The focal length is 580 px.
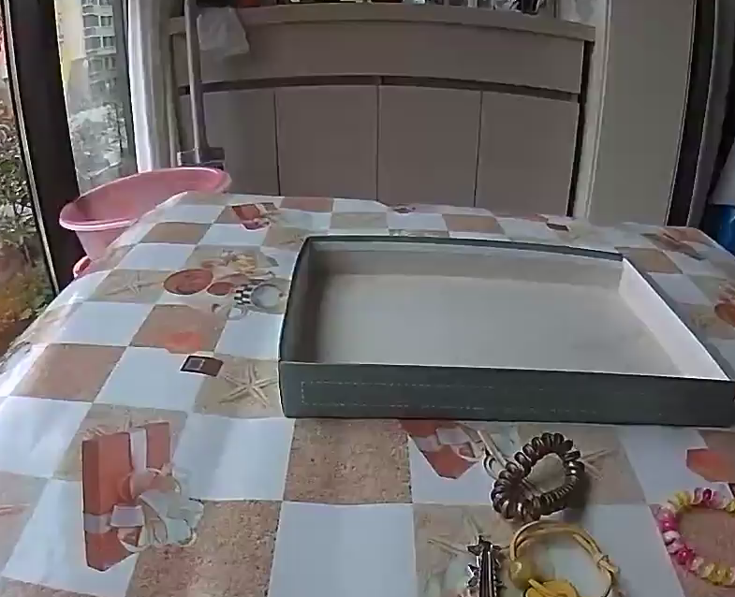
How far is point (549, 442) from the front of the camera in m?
0.277

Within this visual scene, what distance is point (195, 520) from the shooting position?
0.247 m

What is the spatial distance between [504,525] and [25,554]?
22.8cm

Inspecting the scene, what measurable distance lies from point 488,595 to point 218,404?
0.193m

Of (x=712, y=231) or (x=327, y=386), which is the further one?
(x=712, y=231)

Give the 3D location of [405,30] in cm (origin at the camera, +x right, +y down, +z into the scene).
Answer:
(11.1, -75.6, 148.6)

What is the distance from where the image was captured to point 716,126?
1.412 m

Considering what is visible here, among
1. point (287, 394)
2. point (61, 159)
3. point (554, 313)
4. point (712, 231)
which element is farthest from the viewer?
point (712, 231)

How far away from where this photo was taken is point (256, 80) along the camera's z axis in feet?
5.117

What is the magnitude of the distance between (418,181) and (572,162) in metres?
0.467

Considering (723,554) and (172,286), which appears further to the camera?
(172,286)

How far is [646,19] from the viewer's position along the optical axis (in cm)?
130.8

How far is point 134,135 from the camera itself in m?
1.641

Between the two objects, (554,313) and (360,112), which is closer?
(554,313)

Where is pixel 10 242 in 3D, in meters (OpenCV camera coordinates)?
(-0.773, -0.169, 1.108)

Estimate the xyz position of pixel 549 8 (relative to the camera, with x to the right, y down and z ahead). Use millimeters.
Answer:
(631, -1064, 1804)

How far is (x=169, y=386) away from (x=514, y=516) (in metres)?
0.218

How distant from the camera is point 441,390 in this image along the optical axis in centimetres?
31.4

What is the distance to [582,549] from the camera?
0.237 m

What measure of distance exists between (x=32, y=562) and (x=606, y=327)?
423mm

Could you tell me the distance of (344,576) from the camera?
0.729 feet

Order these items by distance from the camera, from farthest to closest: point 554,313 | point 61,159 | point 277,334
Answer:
1. point 61,159
2. point 554,313
3. point 277,334

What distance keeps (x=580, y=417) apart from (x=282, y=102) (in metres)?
1.469
